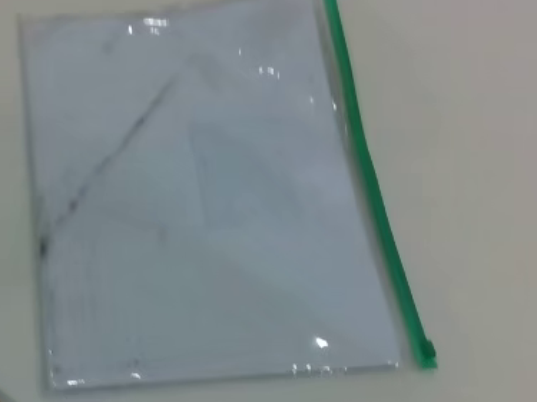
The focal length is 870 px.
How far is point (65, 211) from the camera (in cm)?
57.4
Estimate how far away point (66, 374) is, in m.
0.514
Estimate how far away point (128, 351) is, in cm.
52.3
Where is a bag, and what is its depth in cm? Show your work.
Pixel: (219, 198)
Edge pixels: (33, 203), (353, 175)
Span in pixels = sqrt((353 - 33)**2 + (203 - 175)**2) = 321 px
Physical span ~ 21.9 cm
Depth = focal length * physical span / span in pixels = 870 * 21.9 / 321 = 59.4 cm
